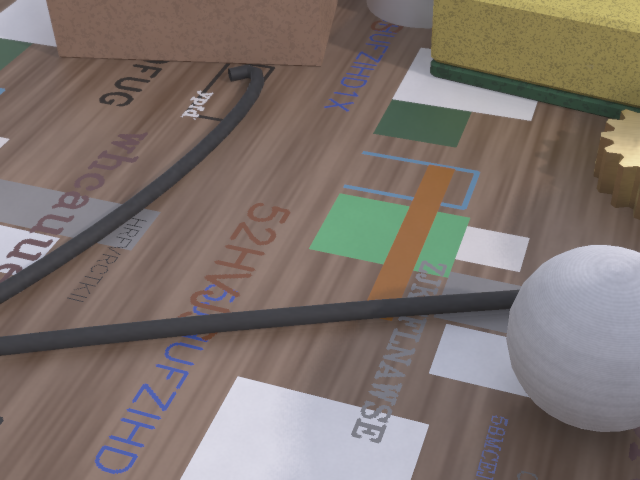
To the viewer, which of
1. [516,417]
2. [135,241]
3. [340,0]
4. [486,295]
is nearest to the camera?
[516,417]

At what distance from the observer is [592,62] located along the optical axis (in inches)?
12.51

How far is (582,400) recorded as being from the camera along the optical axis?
0.202 m

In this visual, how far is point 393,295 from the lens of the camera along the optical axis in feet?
0.860

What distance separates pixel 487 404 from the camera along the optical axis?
23.1 cm

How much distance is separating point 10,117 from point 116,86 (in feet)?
0.133

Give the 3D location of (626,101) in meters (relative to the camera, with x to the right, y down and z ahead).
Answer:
(0.104, -0.047, 0.320)

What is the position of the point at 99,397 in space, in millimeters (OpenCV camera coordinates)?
(-55, 40, 237)

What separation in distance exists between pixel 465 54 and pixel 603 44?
5.0 cm

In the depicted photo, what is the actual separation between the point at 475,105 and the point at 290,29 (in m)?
0.075

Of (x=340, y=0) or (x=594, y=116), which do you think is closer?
(x=594, y=116)

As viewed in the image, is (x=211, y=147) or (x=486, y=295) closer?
(x=486, y=295)

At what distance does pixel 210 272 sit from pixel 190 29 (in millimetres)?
125

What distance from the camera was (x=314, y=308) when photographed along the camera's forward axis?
252 mm

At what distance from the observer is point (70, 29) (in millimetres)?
365

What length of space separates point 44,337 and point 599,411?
0.459 feet

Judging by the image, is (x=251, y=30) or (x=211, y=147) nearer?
(x=211, y=147)

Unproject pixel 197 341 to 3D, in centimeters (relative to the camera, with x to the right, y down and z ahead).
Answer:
(-3.3, 2.7, 25.1)

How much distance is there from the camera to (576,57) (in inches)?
12.58

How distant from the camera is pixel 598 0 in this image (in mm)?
318

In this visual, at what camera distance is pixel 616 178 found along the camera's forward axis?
284mm

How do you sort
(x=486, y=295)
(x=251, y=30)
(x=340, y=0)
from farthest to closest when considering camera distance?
(x=340, y=0), (x=251, y=30), (x=486, y=295)

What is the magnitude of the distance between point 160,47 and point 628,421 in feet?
0.770
